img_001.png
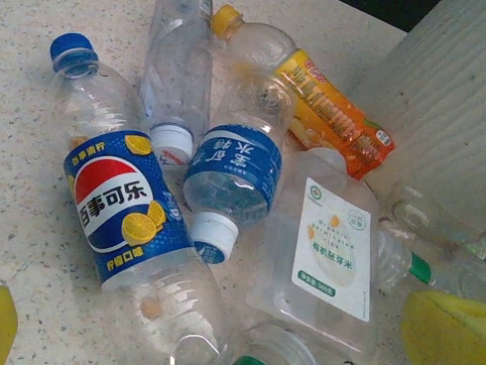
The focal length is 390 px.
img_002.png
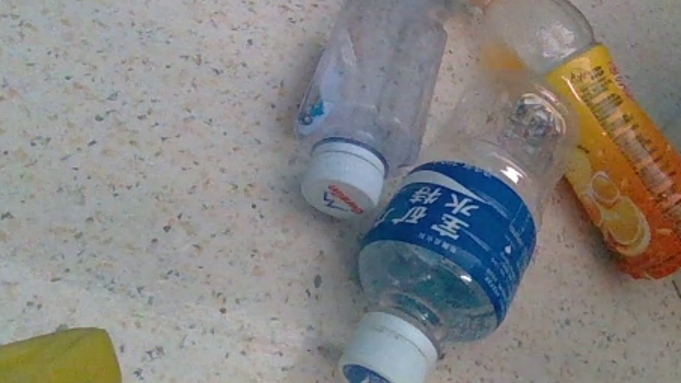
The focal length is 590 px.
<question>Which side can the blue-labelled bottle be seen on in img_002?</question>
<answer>Right</answer>
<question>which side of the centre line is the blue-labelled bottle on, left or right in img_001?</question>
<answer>Left</answer>
